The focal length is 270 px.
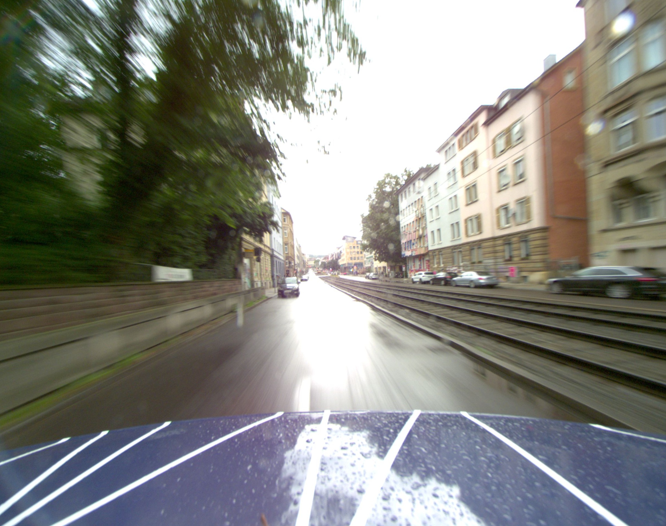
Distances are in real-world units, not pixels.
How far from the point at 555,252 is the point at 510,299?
44.4 feet

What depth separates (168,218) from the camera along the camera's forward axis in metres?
12.0

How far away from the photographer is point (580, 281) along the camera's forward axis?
13.5 meters

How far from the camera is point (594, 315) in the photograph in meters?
7.57

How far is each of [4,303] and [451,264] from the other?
3558cm

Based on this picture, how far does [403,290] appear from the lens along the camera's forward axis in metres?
17.3

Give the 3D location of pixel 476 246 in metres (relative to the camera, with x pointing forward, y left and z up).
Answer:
(28.79, -15.25, 1.65)

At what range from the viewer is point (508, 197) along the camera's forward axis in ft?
78.5

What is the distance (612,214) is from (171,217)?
23.8 m

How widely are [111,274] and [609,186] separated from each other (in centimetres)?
2440

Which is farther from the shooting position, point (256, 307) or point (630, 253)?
point (630, 253)

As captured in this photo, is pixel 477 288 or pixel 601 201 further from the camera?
pixel 601 201

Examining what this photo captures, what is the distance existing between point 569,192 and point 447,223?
13.8 m

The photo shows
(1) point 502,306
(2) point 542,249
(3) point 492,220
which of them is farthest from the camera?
(3) point 492,220

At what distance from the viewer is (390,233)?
5796 centimetres

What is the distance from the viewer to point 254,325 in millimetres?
9055

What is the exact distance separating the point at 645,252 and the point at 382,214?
42.2m

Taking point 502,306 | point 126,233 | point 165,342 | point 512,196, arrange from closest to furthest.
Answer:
1. point 165,342
2. point 126,233
3. point 502,306
4. point 512,196

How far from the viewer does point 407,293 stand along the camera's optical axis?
15041 mm

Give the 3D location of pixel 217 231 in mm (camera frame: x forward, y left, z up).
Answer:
(16745, 7276, 1936)

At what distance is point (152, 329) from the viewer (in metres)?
5.50

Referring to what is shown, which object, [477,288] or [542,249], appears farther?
[542,249]

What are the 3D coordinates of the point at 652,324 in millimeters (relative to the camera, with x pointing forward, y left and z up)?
(5473, -6483, -1269)
